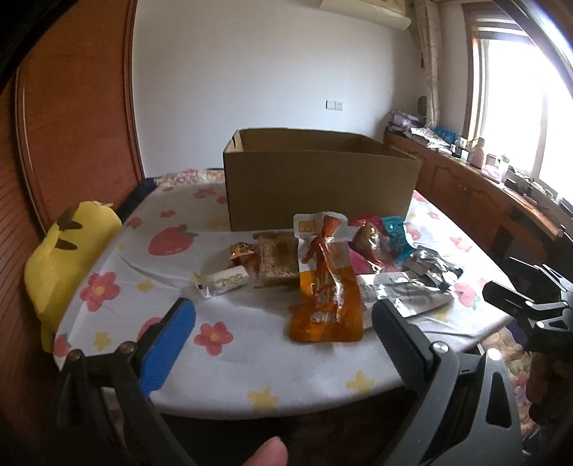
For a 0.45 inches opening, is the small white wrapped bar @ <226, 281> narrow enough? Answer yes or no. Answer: no
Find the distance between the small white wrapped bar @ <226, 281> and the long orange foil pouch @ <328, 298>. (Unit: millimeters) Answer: Around 109 millimeters.
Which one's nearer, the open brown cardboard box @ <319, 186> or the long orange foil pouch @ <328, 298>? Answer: Closer: the long orange foil pouch
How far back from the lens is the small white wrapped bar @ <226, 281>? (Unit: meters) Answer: Looks like 0.231 meters.
